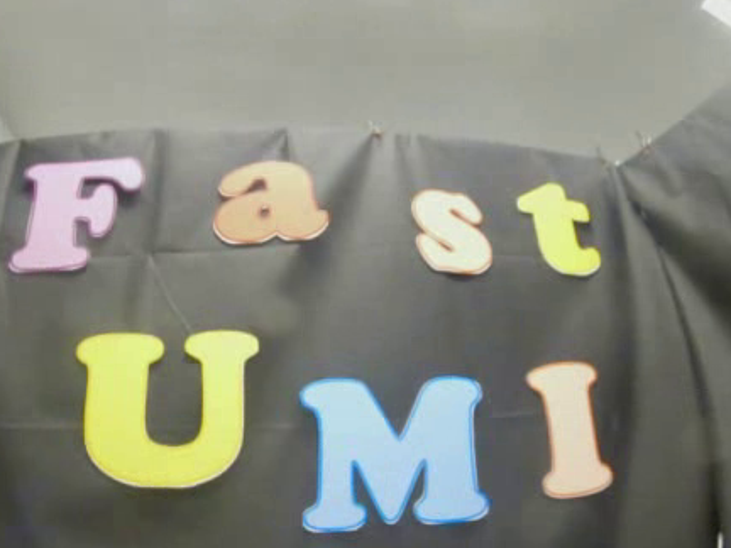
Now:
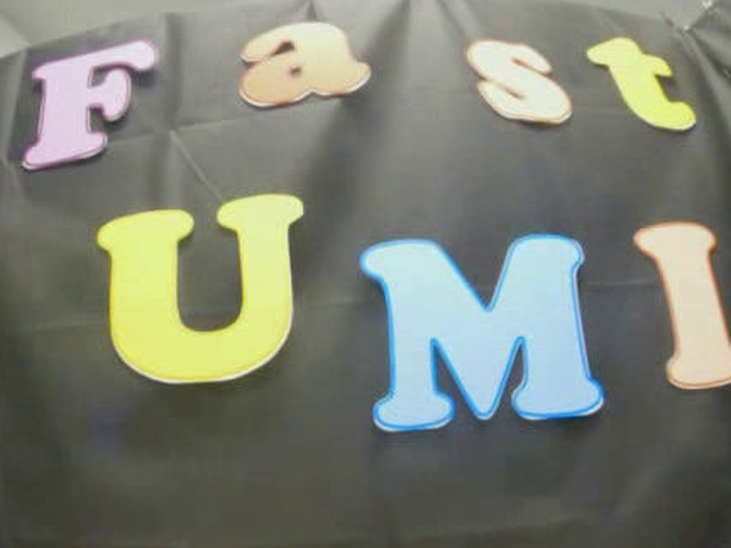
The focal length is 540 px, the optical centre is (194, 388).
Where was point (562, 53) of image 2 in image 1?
[495, 202]
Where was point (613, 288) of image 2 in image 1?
[504, 419]
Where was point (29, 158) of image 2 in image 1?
[15, 261]
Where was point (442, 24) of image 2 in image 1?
[396, 170]
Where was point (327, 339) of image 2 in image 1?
[269, 457]
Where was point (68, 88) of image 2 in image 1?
[58, 196]
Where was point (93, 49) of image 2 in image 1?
[85, 158]
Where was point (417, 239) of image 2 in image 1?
[348, 377]
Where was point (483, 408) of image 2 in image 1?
[390, 515]
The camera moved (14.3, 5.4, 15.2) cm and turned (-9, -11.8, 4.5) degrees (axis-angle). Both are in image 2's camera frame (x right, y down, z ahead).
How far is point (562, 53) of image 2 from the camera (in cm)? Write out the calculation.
Match in image 1: (495, 202)
Lens distortion: too large to triangulate
Estimated depth ≈ 71.4 cm
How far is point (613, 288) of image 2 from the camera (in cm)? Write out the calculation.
Match in image 1: (504, 419)
Lens distortion: too large to triangulate
Estimated depth ≈ 67.3 cm
